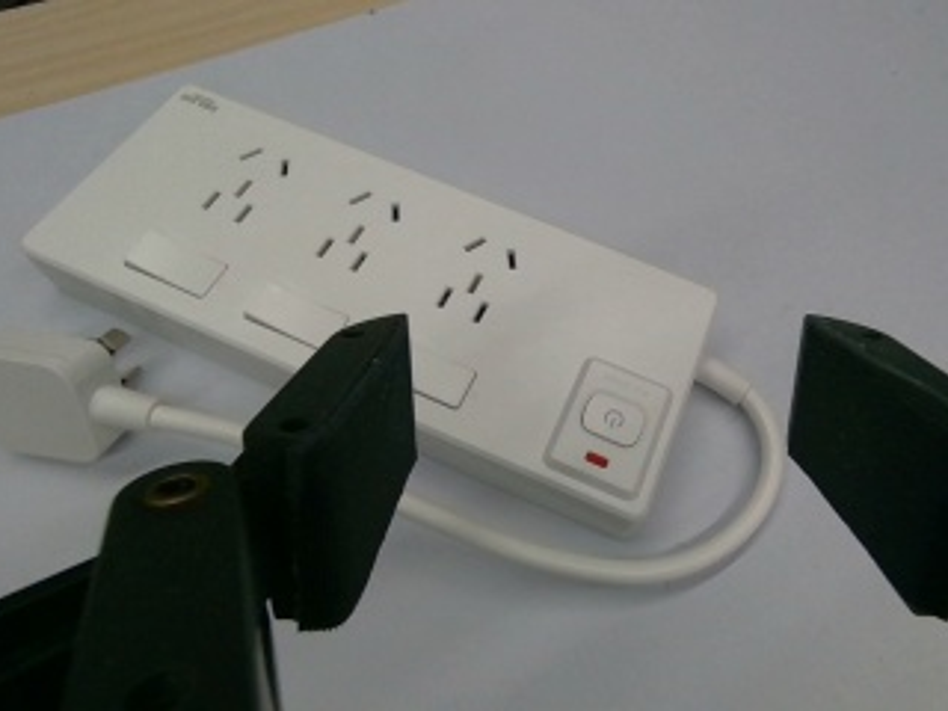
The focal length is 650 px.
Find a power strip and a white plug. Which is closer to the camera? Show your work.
Power strip: pixel (241, 232), depth ≈ 21.3 cm
White plug: pixel (34, 377), depth ≈ 17.3 cm
Comparison: 17.3 < 21.3
Closer: white plug
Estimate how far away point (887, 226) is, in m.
0.27
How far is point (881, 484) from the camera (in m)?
0.09
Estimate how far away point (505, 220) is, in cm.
22.6
